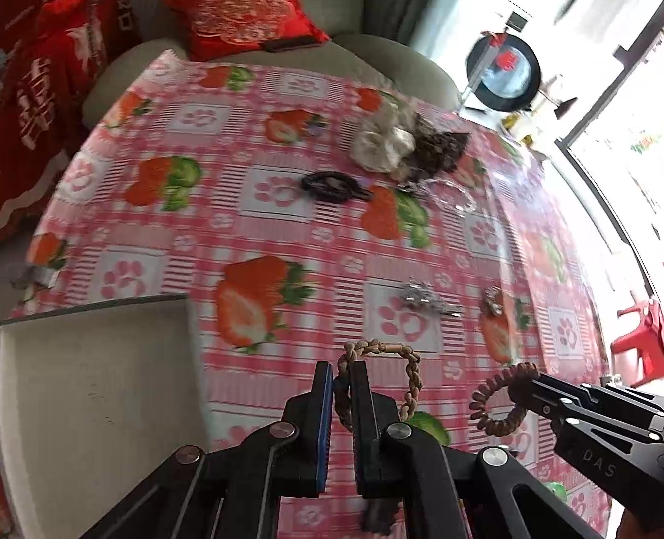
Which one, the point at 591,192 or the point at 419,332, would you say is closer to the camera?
the point at 419,332

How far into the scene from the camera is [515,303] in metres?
0.308

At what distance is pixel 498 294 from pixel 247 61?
754mm

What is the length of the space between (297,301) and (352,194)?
0.441ft

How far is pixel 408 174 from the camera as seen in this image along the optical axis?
13.94 inches

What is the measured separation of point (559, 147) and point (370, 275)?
2.456 meters

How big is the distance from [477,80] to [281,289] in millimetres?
1322

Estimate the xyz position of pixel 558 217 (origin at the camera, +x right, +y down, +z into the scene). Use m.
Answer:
(0.398, -0.101, 0.430)

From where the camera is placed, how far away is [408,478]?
59mm

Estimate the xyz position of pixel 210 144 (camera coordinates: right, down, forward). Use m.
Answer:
(-0.143, -0.150, 0.321)

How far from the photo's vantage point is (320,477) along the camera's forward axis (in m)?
0.063

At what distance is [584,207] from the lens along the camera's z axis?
1.648 m

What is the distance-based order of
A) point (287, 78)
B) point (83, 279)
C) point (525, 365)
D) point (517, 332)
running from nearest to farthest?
1. point (525, 365)
2. point (83, 279)
3. point (517, 332)
4. point (287, 78)

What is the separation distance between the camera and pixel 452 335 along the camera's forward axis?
0.886 feet

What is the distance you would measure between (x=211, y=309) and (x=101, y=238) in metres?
0.144

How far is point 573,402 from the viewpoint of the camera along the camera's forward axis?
123 mm

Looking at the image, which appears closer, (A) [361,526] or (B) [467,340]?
(A) [361,526]

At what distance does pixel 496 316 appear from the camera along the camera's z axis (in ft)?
0.961

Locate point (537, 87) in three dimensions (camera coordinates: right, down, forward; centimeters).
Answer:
(102.2, -95.4, 108.9)

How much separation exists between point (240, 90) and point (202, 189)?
0.699 feet

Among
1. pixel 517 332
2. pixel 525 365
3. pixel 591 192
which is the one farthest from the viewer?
pixel 591 192

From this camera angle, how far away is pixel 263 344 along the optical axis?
0.229m

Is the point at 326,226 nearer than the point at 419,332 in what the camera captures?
No
